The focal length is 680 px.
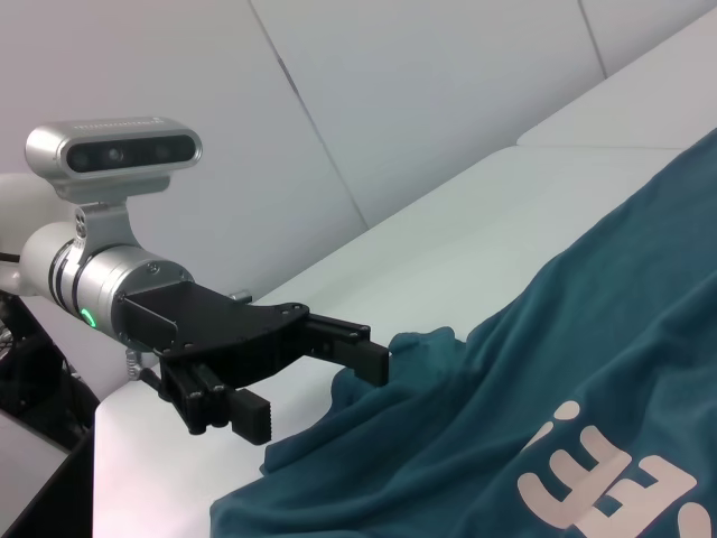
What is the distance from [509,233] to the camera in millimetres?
648

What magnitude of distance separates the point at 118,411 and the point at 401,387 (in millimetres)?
418

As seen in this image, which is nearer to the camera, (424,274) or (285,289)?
(424,274)

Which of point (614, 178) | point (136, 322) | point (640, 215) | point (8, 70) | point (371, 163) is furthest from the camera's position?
point (371, 163)

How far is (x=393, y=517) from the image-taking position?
0.35m

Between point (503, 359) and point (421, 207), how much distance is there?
461 millimetres

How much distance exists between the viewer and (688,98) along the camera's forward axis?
0.72m

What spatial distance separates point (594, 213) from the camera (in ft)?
1.94

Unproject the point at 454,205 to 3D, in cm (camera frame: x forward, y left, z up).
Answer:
(80.7, -10.6, 8.0)

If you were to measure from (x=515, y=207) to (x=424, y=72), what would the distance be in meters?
0.30

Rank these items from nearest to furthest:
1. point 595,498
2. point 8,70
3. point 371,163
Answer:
point 595,498 < point 8,70 < point 371,163

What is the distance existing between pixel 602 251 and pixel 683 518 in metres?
0.26

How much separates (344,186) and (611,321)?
1.825ft

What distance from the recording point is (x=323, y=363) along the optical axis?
0.59 metres

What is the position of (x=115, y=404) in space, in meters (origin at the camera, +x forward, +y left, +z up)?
(0.770, 0.281, -0.148)

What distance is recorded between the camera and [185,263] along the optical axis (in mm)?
897

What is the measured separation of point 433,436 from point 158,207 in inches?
23.18

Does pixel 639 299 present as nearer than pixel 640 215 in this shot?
Yes

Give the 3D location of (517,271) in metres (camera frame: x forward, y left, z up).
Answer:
(0.566, -0.126, 0.001)

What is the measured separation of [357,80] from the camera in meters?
0.89

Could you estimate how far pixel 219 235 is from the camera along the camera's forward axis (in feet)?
2.97

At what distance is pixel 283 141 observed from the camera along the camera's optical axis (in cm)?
89.3

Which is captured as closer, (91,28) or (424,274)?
(424,274)
